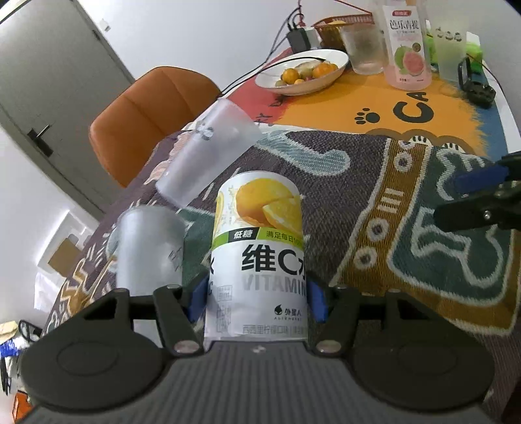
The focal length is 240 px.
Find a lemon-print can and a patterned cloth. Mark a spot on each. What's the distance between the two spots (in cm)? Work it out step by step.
Lemon-print can: at (257, 289), depth ≈ 11.4 cm
Patterned cloth: at (371, 192), depth ≈ 22.4 cm
Offset in the image plane ≈ 12.9 cm
Depth offset = 22.4 - 11.4 = 11.0 cm
Distance = sqrt(offset in the image plane^2 + depth offset^2) = sqrt(12.9^2 + 11.0^2) = 17.0 cm
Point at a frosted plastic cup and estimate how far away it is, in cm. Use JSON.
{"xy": [227, 133], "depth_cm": 29.6}
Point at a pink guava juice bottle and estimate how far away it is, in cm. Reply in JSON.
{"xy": [409, 38], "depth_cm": 23.2}
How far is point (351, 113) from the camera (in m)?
0.325
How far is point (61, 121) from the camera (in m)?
1.024
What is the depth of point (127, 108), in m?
0.628
